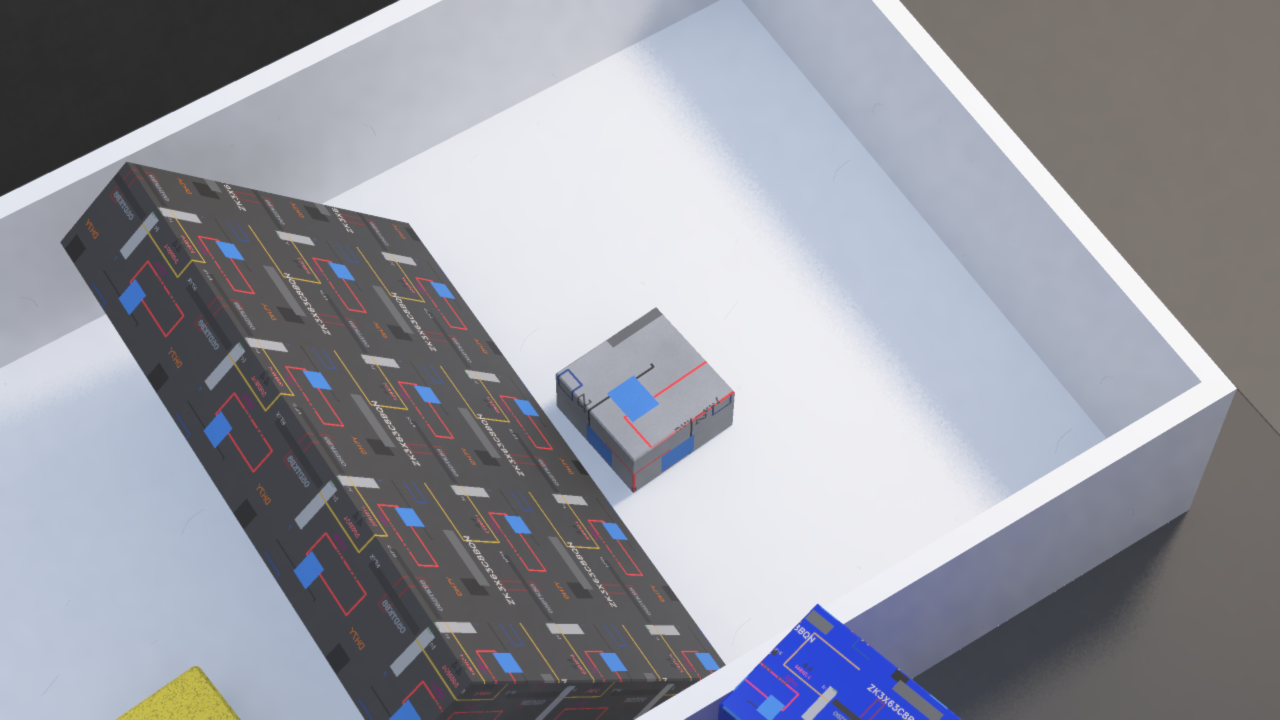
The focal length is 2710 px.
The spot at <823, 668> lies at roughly 107 centimeters from the camera.
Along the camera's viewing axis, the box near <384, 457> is 118 centimeters out.
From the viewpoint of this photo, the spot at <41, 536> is 133 centimeters away.
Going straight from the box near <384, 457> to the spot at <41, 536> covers 24 centimeters.
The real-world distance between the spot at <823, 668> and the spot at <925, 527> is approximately 28 centimeters.
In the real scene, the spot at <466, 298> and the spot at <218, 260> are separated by 22 centimeters, point to point.
